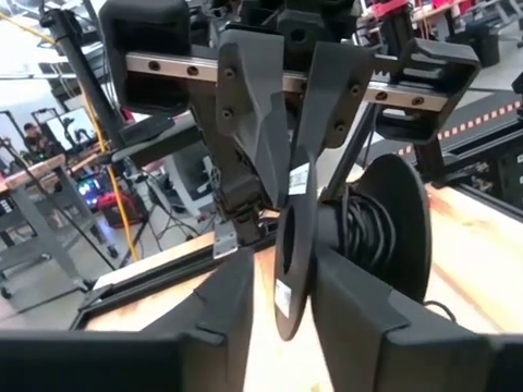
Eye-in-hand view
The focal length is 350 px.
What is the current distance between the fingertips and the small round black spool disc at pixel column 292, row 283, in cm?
It's 0.7 centimetres.
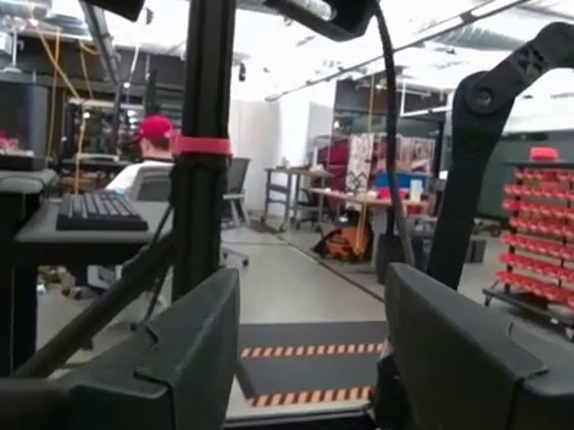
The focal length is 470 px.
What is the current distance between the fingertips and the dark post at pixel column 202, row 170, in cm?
It's 31.5 centimetres.
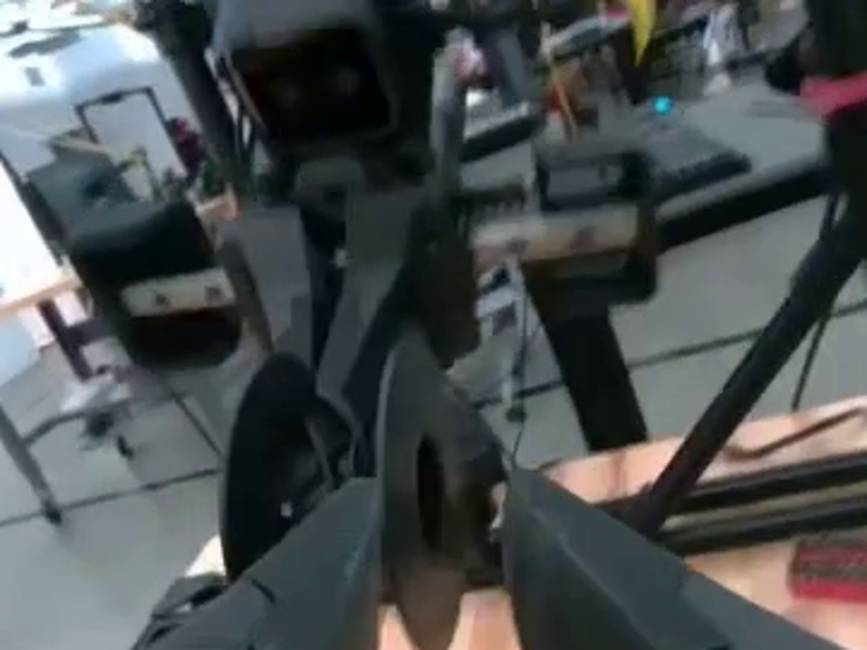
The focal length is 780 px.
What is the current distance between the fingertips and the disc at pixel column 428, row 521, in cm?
It's 6.4 centimetres.
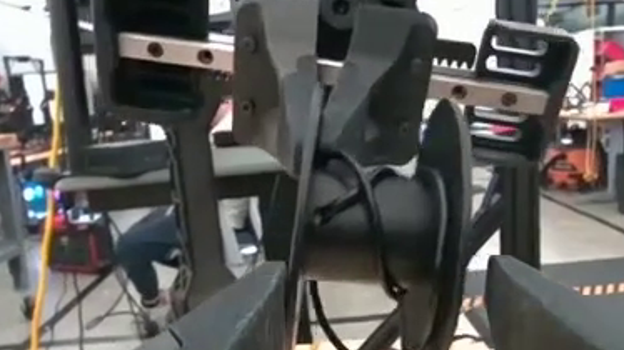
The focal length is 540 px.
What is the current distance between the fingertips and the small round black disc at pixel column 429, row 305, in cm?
It's 1.4 centimetres.
